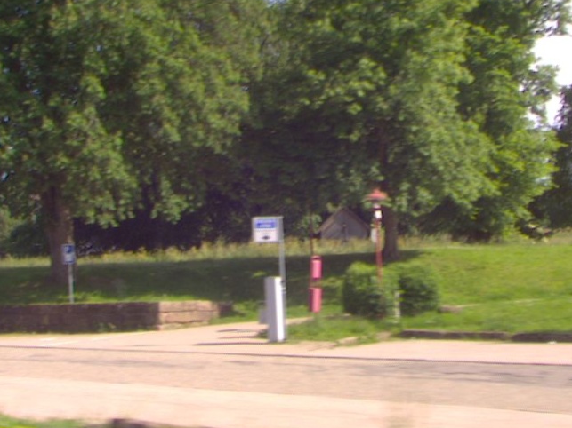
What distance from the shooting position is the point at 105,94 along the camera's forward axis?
93.1ft

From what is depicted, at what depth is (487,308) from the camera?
25942 millimetres

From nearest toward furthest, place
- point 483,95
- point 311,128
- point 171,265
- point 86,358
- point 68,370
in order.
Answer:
point 68,370 < point 86,358 < point 311,128 < point 171,265 < point 483,95

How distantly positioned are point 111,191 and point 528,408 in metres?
22.4

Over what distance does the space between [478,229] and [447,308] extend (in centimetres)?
2725

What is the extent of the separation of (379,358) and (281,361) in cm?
219

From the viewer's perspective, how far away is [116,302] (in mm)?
27414

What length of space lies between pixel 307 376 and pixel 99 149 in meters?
14.0

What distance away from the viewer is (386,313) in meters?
24.8

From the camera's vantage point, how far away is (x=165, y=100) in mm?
27720

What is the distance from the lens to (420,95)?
105 feet

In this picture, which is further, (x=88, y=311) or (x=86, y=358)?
(x=88, y=311)

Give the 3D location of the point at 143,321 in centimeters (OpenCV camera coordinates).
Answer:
(-446, 324, 2694)

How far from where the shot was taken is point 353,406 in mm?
10893

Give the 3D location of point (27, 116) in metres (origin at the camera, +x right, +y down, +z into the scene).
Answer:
(-8.21, -2.95, 27.56)

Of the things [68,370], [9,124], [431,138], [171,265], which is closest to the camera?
[68,370]

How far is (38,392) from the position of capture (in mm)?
11658

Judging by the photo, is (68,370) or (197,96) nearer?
(68,370)

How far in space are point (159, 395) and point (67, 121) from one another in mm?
16969

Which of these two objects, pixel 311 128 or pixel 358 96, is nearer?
pixel 358 96

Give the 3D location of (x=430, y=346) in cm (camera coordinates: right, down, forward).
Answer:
(355, 317, 2158)

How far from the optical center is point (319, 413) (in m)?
10.2

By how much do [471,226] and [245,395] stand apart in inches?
1540
